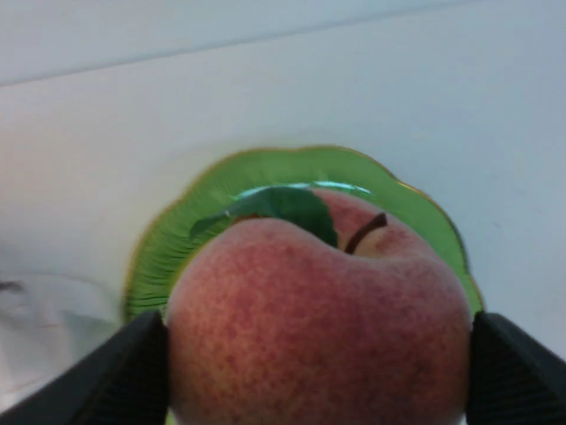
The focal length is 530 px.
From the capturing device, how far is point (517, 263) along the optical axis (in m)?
0.47

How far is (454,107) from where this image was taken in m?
0.54

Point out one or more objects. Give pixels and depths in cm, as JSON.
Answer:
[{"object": "plate", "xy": [177, 247], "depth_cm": 36.6}, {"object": "peach", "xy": [313, 319], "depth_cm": 9.5}]

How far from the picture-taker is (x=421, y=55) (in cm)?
56.6

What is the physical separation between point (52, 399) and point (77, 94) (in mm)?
397

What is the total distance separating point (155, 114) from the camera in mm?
446

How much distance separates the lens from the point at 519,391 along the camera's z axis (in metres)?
0.09

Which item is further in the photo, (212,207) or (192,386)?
(212,207)

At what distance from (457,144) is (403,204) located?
0.14m

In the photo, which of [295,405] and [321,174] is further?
[321,174]

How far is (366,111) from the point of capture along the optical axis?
507mm

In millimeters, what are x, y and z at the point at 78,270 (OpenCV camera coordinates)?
(-137, 39, 367)

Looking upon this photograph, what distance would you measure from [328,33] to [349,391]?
0.50 metres

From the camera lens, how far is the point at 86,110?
0.43 meters

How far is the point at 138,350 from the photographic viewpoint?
0.10m

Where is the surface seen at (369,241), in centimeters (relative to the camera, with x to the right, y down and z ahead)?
(2.0, 0.7, 12.1)

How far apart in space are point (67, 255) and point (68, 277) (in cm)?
1.6

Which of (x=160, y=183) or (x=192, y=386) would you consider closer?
(x=192, y=386)
